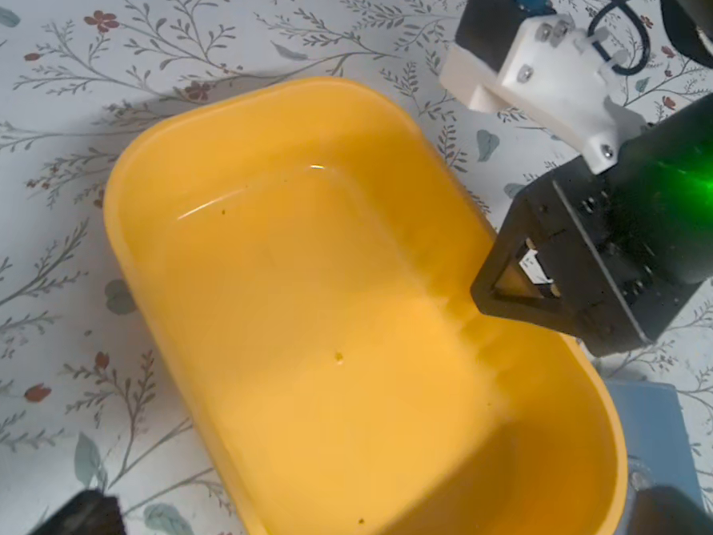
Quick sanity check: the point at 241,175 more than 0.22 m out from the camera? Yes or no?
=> yes
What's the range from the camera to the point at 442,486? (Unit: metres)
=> About 0.281 m.
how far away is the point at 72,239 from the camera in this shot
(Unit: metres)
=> Maybe 0.279 m.
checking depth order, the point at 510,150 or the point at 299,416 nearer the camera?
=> I'd say the point at 299,416.
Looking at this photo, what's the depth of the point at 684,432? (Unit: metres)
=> Roughly 0.336 m.
